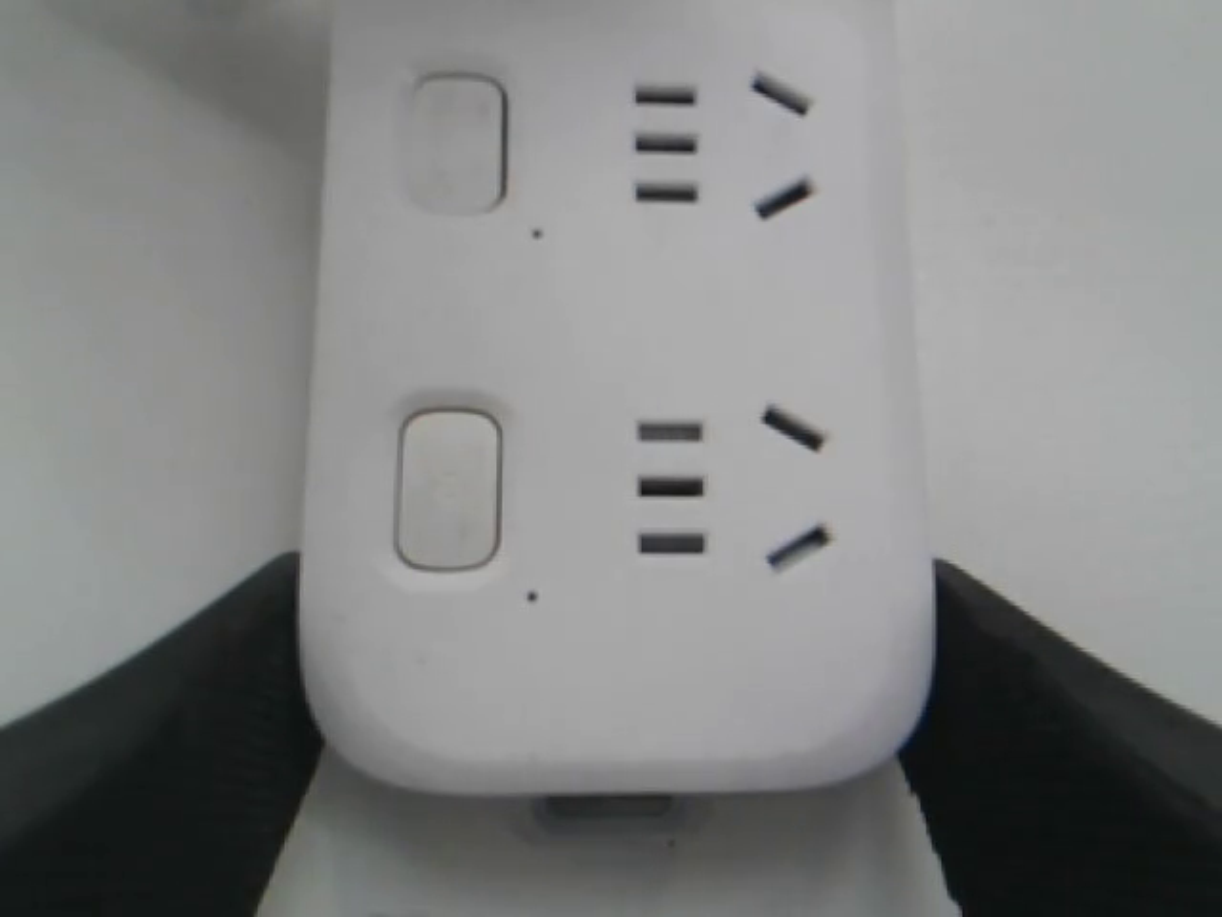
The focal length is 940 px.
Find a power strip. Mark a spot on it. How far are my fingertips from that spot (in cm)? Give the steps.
Where the fingertips would meet: at (620, 666), depth ≈ 12.0 cm
Power strip: at (611, 383), depth ≈ 9.6 cm
Ahead = object depth - fingertip depth = 9.6 - 12.0 = -2.4 cm
Right of the fingertips ≈ -0.1 cm
Down from the fingertips ≈ -3.5 cm
Total distance = √(ahead² + right² + down²) = √((-2.4)² + (-0.1)² + (-3.5)²) = 4.2 cm
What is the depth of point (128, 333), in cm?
12.9
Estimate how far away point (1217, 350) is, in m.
0.14
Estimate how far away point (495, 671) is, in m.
0.09
